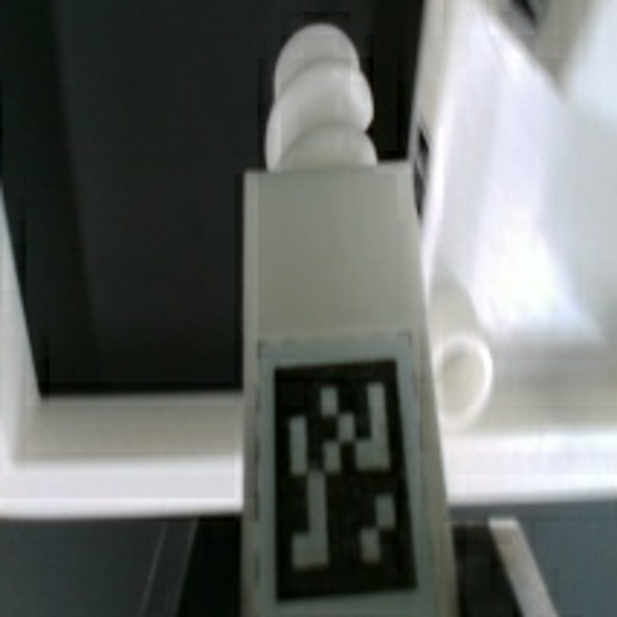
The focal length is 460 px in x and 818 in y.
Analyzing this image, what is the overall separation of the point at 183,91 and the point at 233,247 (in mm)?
47

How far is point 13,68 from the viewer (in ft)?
0.633

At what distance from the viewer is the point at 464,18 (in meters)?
0.172

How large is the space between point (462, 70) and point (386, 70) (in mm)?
33

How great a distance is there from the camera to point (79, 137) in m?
0.204

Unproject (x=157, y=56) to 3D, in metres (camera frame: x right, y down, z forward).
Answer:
(-0.064, -0.060, 0.195)

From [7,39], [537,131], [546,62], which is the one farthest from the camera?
[537,131]

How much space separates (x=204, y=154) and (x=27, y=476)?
125mm

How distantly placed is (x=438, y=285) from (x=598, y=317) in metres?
0.089

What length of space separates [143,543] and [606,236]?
278 millimetres

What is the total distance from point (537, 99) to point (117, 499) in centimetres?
22.7

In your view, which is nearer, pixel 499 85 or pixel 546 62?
pixel 546 62

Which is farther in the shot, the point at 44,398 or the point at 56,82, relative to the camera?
the point at 44,398

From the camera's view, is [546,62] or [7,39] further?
[7,39]

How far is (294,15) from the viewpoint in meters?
0.192

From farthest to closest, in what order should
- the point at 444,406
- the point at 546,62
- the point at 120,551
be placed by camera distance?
the point at 120,551, the point at 444,406, the point at 546,62

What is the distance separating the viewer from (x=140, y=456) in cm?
22.9

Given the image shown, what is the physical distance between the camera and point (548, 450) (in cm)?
23.7

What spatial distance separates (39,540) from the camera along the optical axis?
0.922ft

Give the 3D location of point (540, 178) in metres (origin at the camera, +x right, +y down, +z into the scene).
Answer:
(0.110, -0.035, 0.218)

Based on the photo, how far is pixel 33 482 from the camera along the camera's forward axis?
0.225 metres

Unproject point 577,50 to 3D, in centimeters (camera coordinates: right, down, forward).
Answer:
(6.7, -3.6, 11.3)

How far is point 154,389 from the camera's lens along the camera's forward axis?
0.250 m
